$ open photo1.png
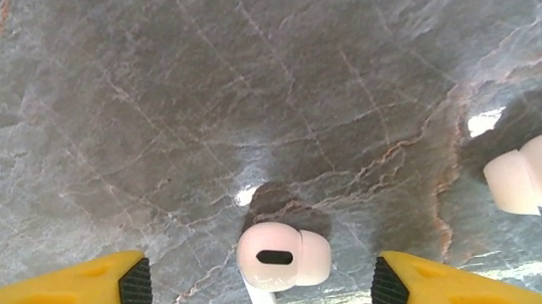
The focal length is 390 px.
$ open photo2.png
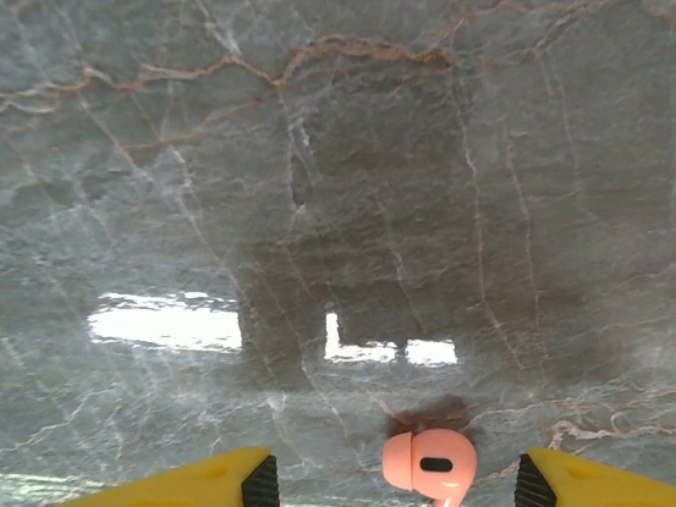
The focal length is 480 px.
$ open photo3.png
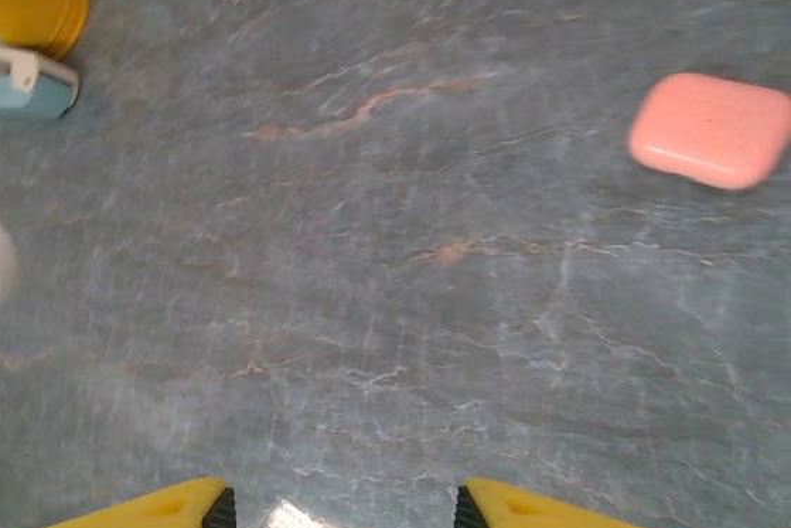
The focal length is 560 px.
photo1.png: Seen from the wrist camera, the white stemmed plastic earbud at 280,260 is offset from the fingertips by 0.4 cm right.
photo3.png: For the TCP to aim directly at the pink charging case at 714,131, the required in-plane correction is 16.2 cm right and 3.2 cm up.
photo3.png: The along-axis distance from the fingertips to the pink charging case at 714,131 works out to 17.9 cm.
